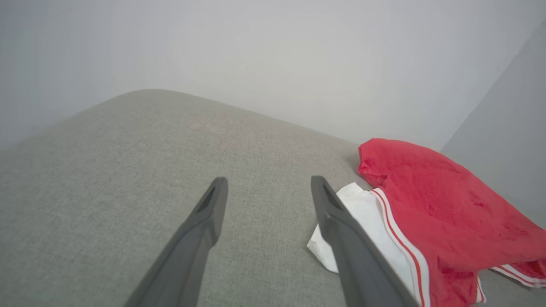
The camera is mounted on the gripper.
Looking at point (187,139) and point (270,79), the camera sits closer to point (187,139).
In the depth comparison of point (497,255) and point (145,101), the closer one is point (497,255).
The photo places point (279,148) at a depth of 34 cm.
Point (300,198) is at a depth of 26 cm.
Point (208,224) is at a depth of 7 cm.
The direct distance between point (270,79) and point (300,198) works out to 45 cm.
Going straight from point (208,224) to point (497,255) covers 31 cm.
